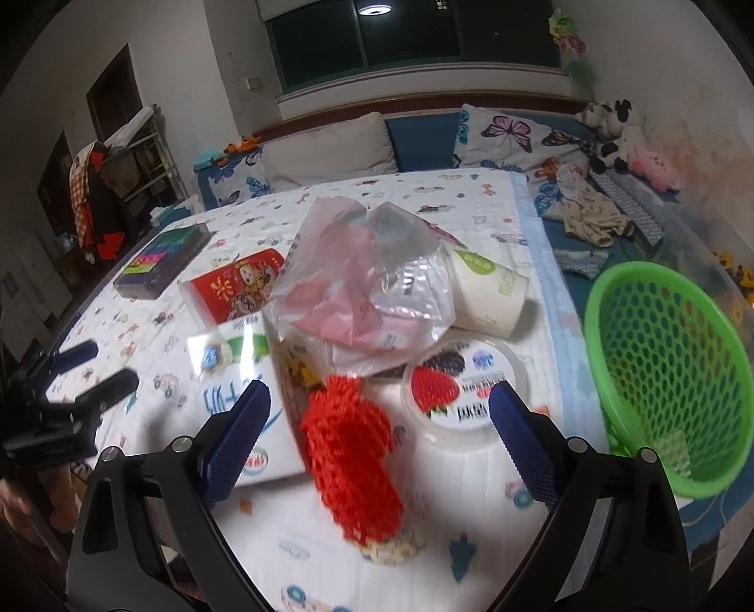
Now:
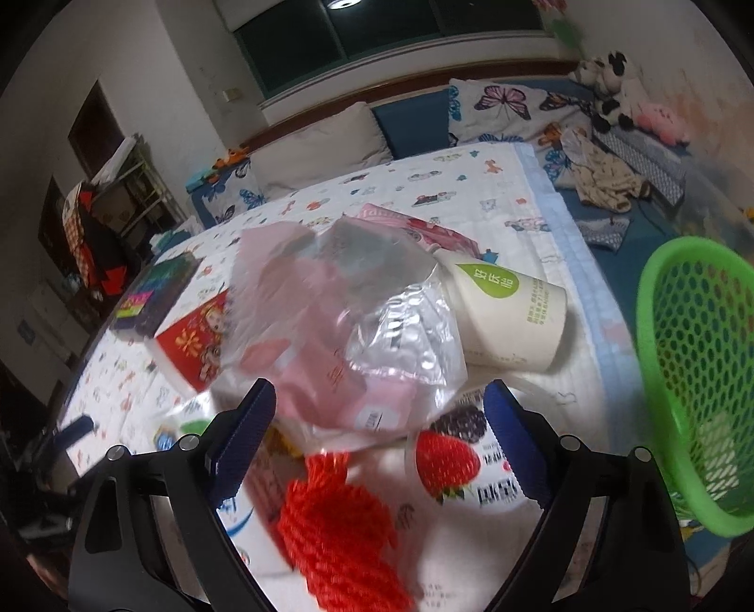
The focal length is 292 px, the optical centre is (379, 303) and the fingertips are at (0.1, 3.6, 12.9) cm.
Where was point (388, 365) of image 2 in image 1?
[402, 305]
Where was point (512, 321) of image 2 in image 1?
[488, 291]
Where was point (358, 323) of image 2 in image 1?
[381, 278]
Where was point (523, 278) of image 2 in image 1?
[498, 266]
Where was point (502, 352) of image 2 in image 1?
[479, 313]
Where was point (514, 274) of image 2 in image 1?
[492, 262]
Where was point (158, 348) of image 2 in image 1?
[188, 292]
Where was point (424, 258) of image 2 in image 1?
[433, 240]
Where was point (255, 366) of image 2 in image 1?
[297, 301]
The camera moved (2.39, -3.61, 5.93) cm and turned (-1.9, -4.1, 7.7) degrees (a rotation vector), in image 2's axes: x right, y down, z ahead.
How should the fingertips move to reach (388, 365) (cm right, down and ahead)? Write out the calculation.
In image 1: (402, 305)
Lens distortion: small
Without the rotation = (402, 305) rotated by (1.9, 4.1, -7.7) degrees = (423, 291)
Parallax in y = 291 - 365 = -74 px
Pixels from centre = 291 - 303 = -12 px
Depth = (focal length * move down - pixels from centre * move ahead) / parallax = (292 * (-3.61) - (-12) * 5.93) / (-74) = (-1054.12 - (-71.16)) / (-74) = -982.96 / (-74) = 13.3 cm
Right of the camera = (x - centre x) * depth / focal length = (388 - 379) * 13.3 / 292 = 0.4 cm
Down from the camera = (y - centre y) * depth / focal length = (365 - 303) * 13.3 / 292 = 2.8 cm
Offset = (right, down, depth) - fingertips = (0.4, 2.8, 13.3) - (0.1, 3.6, 12.9) = (0.3, -0.8, 0.4) cm
Between the fingers? yes
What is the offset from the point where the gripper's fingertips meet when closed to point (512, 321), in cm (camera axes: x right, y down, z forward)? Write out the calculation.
In image 1: (488, 291)
Lens distortion: too large to triangulate
Estimated depth ~ 13.7 cm
Right of the camera ~ 6.8 cm
Down from the camera ~ 0.9 cm
Offset = (right, down, depth) - fingertips = (6.8, 0.9, 13.7) - (0.1, 3.6, 12.9) = (6.7, -2.7, 0.8) cm
Between the fingers? no
